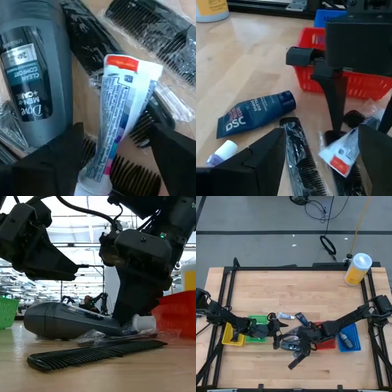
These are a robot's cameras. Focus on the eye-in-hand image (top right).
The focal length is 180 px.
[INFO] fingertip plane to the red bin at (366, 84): 0.144 meters.
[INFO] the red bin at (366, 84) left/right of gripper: Right.
